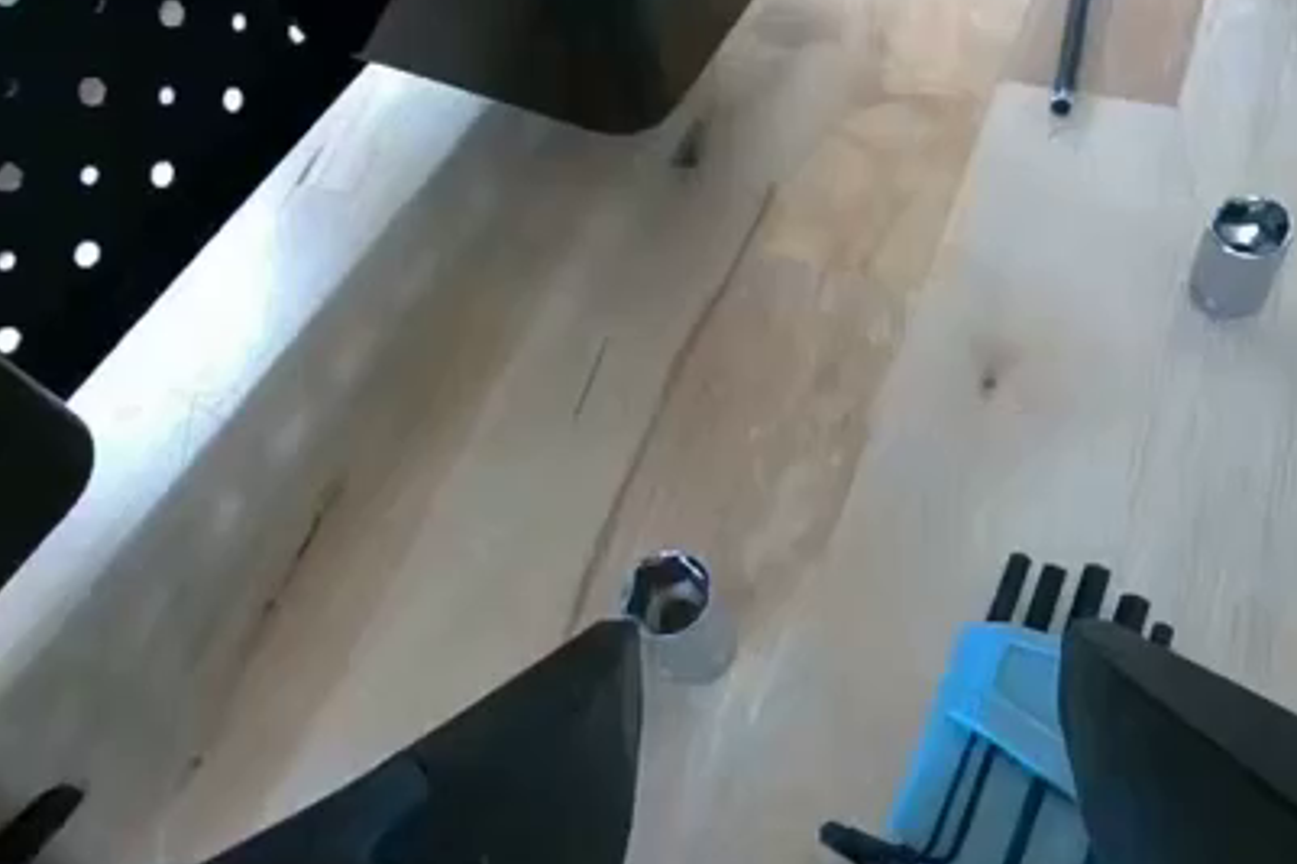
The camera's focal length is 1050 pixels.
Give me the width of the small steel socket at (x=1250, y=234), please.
0.016 m
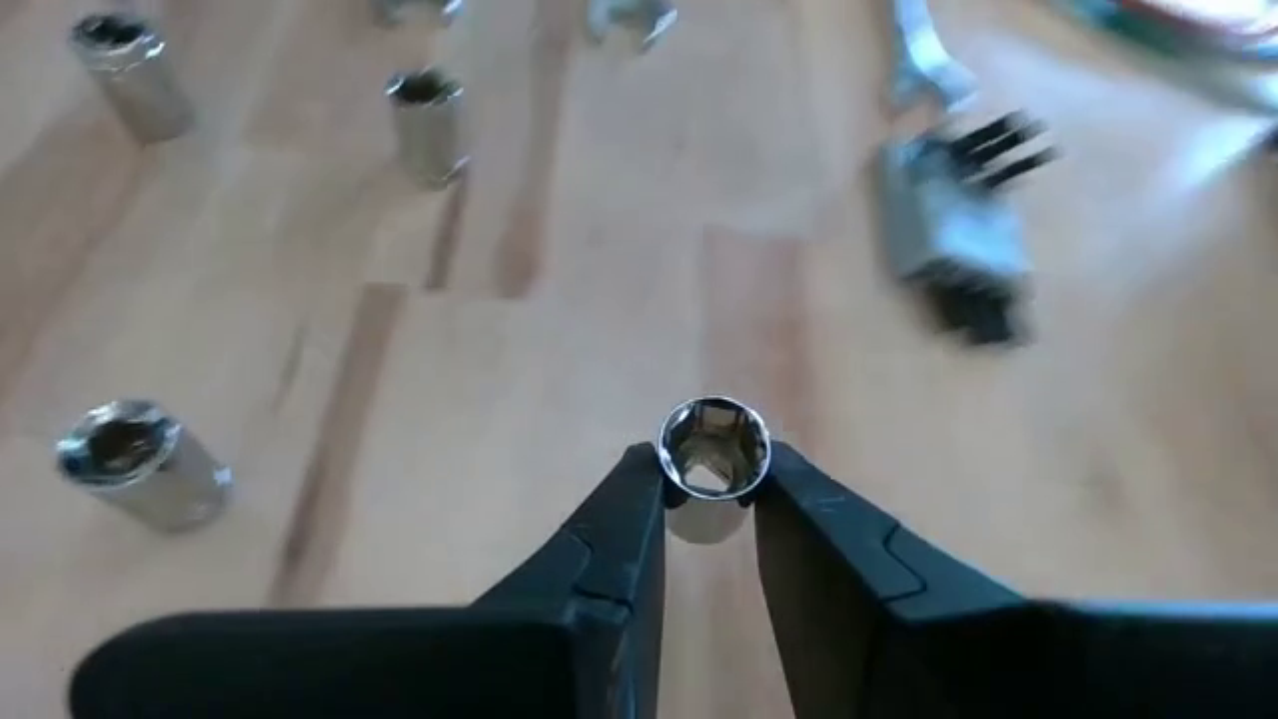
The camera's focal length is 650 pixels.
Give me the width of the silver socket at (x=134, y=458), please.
0.017 m
